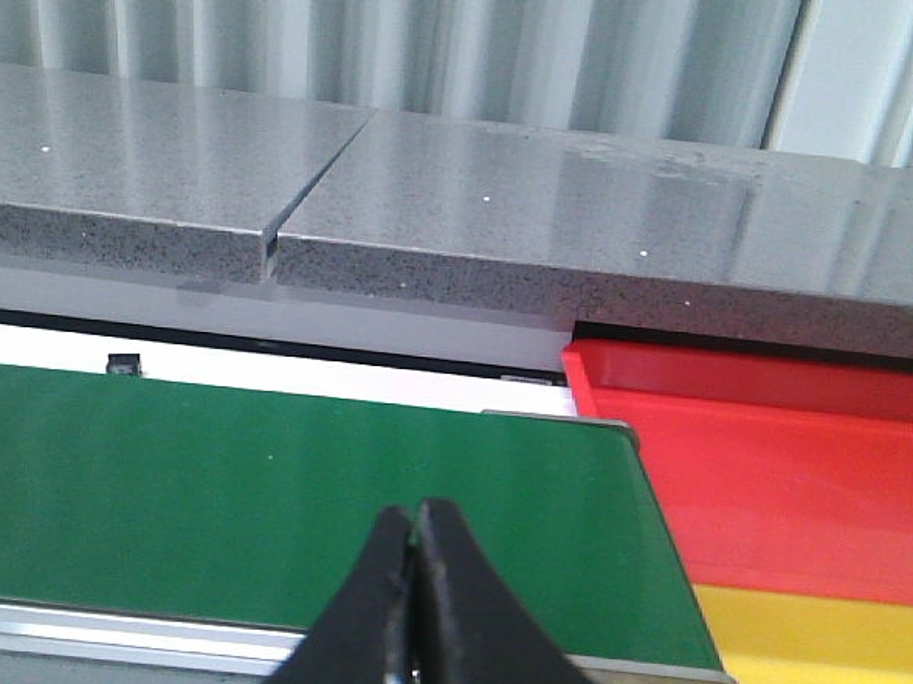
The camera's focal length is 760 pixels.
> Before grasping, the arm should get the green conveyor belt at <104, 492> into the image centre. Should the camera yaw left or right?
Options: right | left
left
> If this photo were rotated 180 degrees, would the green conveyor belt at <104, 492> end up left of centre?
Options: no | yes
no
